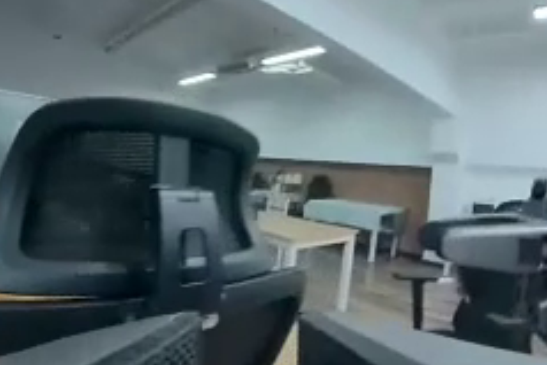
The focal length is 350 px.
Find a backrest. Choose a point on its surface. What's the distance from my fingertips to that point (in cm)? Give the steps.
Where the fingertips would meet: pixel (264, 304), depth ≈ 11.0 cm
Backrest: pixel (65, 226), depth ≈ 30.7 cm
Ahead = object depth - fingertip depth = 30.7 - 11.0 = 19.7 cm
Right of the fingertips ≈ -17.5 cm
Down from the fingertips ≈ 2.4 cm
Straight-line distance = sqrt(ahead^2 + right^2 + down^2) = sqrt(19.7^2 + (-17.5)^2 + 2.4^2) = 26.5 cm
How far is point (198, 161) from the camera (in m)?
0.40
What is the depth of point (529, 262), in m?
0.21
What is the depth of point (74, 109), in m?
0.31
